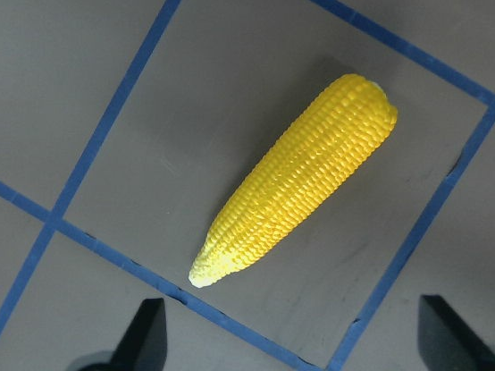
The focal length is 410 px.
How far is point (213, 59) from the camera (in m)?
0.299
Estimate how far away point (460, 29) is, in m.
0.291
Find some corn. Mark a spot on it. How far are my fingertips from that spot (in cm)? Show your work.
Where the fingertips would meet: at (288, 306), depth ≈ 16.0 cm
Corn: at (352, 116), depth ≈ 25.1 cm
Ahead = object depth - fingertip depth = 25.1 - 16.0 = 9.1 cm
Right of the fingertips ≈ 4.6 cm
Down from the fingertips ≈ -8.2 cm
Straight-line distance = sqrt(ahead^2 + right^2 + down^2) = sqrt(9.1^2 + 4.6^2 + (-8.2)^2) = 13.1 cm
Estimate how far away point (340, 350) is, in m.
0.310
